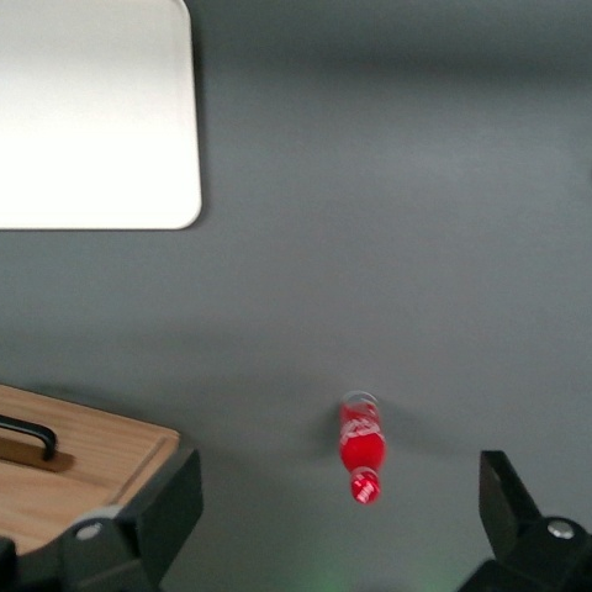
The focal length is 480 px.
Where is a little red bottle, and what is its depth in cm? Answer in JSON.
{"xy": [363, 444], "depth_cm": 52.4}
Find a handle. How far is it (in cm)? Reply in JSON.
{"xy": [36, 431], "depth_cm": 49.1}
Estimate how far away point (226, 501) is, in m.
0.66
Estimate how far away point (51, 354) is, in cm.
60.9
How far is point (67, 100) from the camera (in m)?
0.55
